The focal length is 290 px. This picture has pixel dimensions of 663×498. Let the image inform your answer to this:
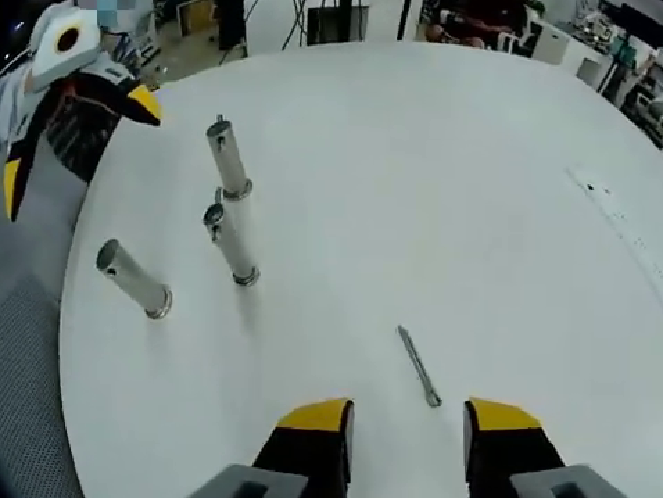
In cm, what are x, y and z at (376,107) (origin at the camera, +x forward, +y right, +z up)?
(31.4, 4.6, 16.7)

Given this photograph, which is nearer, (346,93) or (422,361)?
(422,361)

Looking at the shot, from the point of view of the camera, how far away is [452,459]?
0.120 meters

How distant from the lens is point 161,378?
15.4 centimetres

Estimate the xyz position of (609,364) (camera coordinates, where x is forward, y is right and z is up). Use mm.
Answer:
(133, 205, -86)

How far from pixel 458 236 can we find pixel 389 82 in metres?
0.275

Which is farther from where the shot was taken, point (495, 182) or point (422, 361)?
point (495, 182)

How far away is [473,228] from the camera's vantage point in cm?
20.8

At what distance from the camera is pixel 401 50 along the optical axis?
1.495ft

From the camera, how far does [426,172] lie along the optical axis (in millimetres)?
245

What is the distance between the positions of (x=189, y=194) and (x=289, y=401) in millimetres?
195

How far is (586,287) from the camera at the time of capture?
0.172m

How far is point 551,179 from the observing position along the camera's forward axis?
246mm

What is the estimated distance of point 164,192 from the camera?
0.819 ft

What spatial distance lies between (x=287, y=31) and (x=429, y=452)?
6.923 feet

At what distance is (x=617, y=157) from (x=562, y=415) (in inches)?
18.20

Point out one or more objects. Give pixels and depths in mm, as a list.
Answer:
- loose cotter pin (420, 366): 152 mm

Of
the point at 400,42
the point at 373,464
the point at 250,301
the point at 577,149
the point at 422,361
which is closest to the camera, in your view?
the point at 373,464
